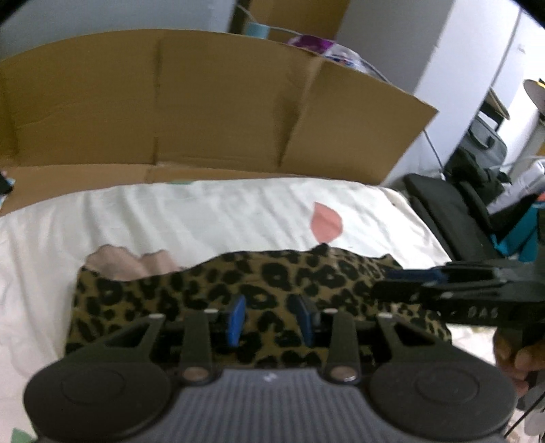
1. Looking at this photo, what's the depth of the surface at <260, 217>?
The depth is 31.7 centimetres.
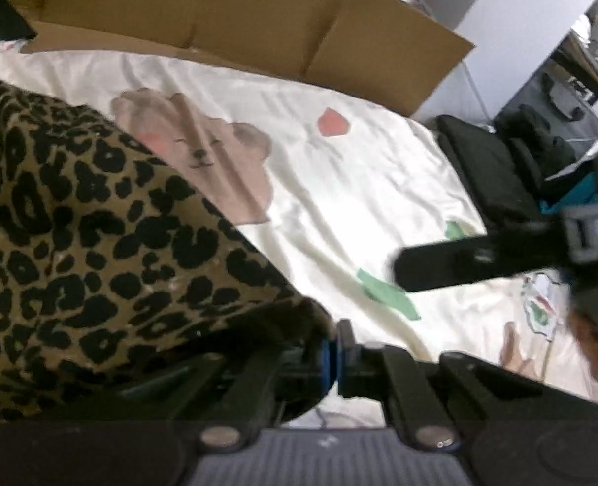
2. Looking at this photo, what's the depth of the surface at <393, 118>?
The depth is 60.2 centimetres.
